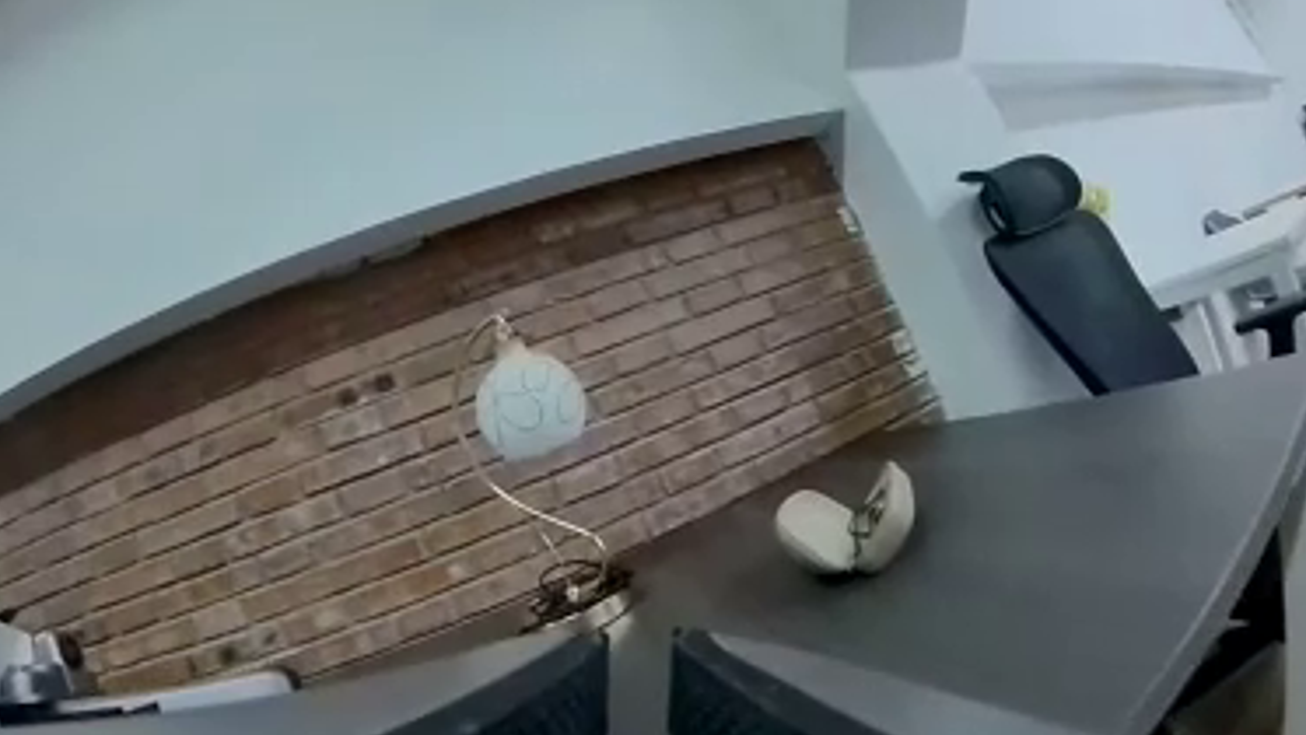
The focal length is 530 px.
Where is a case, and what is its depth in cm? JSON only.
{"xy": [845, 523], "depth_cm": 50.5}
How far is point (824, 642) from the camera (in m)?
0.357
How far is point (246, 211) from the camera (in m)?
0.772
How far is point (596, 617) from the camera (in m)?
0.590
